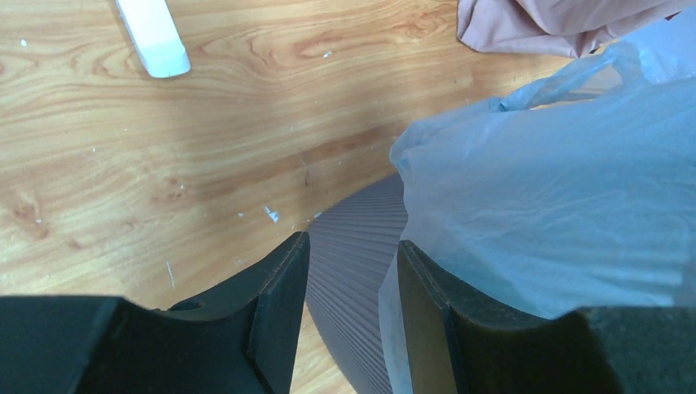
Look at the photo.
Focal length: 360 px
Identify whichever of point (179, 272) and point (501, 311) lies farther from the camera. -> point (179, 272)
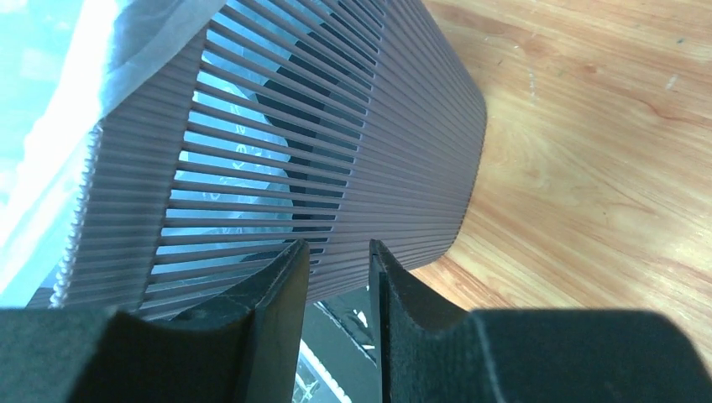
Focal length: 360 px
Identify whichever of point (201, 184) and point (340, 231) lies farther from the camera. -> point (340, 231)
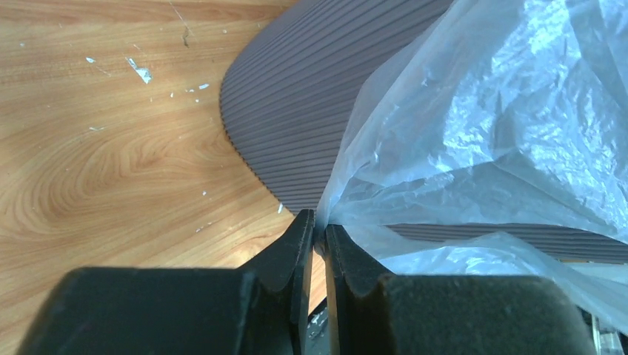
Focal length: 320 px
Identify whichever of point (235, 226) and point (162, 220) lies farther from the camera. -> point (235, 226)
